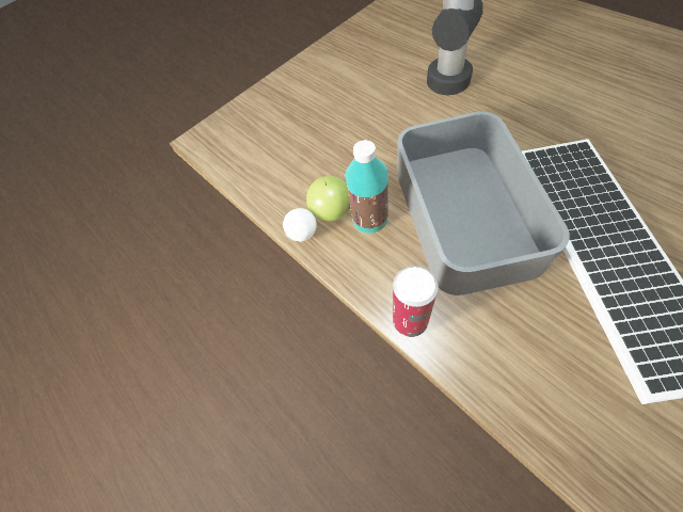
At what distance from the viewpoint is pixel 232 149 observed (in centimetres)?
77.1

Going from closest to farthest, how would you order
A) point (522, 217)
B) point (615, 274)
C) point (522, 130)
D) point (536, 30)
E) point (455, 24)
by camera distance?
1. point (615, 274)
2. point (522, 217)
3. point (455, 24)
4. point (522, 130)
5. point (536, 30)

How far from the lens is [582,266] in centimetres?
53.9

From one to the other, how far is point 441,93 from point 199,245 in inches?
51.06

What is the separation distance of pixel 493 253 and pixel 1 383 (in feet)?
6.309

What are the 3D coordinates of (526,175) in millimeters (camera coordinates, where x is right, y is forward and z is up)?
(287, 559, 125)

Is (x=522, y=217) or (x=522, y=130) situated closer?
(x=522, y=217)

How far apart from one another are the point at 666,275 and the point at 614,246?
0.073 metres

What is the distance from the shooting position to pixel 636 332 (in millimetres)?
486

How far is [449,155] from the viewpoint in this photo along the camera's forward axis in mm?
688

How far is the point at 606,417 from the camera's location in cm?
45.5

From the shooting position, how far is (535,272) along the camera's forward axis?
1.732 feet

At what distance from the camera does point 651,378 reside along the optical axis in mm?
457

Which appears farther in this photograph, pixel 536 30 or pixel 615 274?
pixel 536 30

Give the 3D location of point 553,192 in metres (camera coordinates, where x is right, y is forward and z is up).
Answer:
(0.355, 0.604, 0.106)

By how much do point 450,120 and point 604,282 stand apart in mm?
349

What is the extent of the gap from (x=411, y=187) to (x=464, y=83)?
0.335m

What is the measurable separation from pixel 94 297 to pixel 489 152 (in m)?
1.711

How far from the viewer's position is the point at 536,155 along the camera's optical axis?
649 mm

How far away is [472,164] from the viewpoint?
670mm

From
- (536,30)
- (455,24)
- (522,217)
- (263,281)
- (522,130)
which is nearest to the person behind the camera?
(522,217)

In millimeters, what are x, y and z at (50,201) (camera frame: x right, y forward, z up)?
(-1564, 1938, 296)

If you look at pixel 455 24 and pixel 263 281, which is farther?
pixel 263 281
